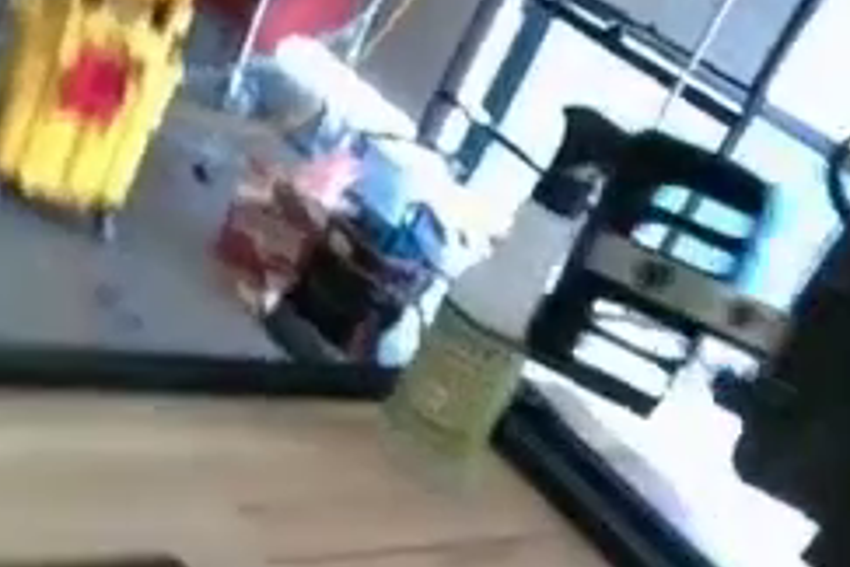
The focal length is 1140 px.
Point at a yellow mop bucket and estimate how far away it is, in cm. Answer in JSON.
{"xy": [103, 19], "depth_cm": 247.2}
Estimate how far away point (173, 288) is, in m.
2.840
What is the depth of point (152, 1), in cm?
250.4
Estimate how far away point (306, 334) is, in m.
2.908
